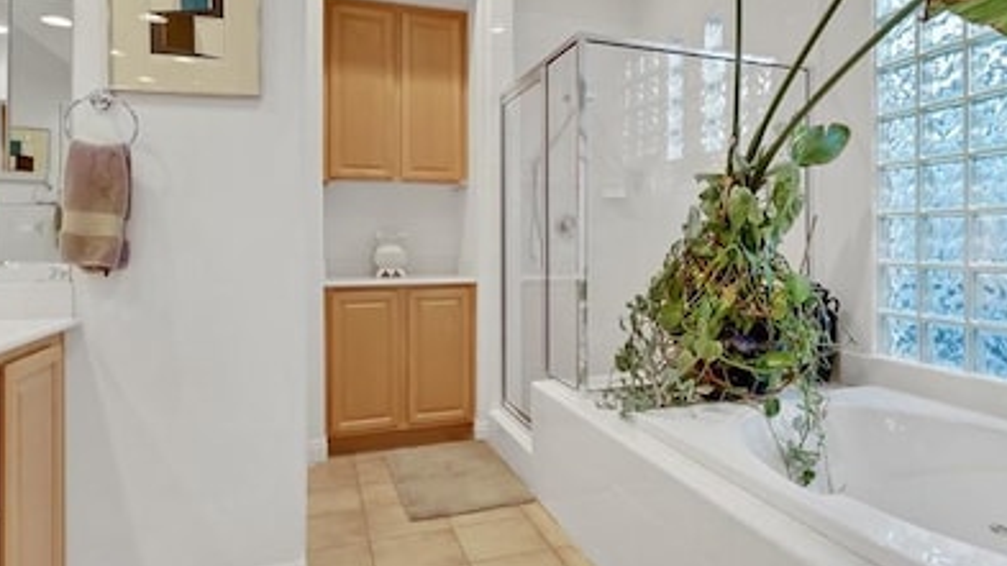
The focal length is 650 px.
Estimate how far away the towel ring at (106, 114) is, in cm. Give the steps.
Edges: (63, 119), (139, 119)
True size ≈ 20.7 cm
Apparent size = 139 - 63 = 76 px
Depth = focal length * true size / apparent size = 650 * 20.7 / 76 = 177.0 cm
